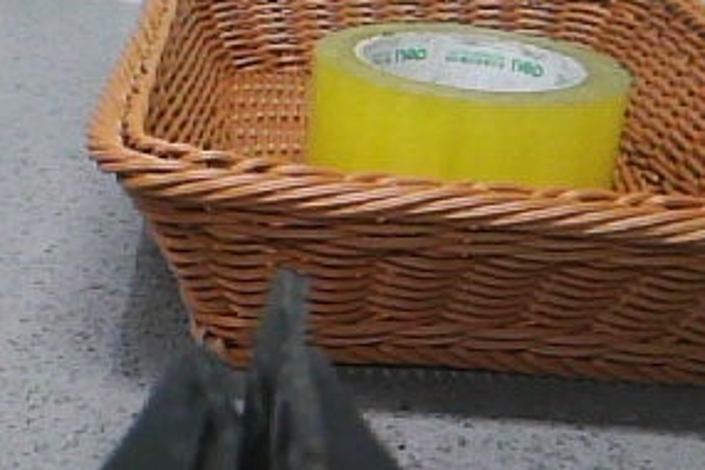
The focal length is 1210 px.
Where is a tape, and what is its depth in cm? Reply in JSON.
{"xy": [414, 97], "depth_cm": 38.5}
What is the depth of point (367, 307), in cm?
32.5
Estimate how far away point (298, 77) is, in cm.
60.1
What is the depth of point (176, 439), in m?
0.10
